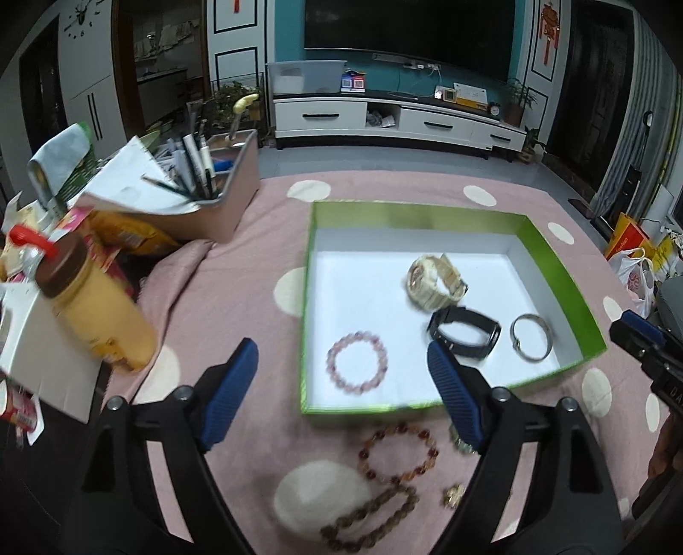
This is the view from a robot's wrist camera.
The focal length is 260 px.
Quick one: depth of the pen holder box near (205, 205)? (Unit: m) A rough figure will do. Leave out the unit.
0.3
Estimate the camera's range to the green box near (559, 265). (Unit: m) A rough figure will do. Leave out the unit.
0.2
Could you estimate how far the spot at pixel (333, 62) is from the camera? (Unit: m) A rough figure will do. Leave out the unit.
1.2
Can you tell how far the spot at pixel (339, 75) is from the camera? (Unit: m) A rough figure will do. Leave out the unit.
1.3
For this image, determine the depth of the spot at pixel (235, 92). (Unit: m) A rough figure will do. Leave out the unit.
1.4
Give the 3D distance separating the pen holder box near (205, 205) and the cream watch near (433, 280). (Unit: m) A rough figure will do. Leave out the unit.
0.3
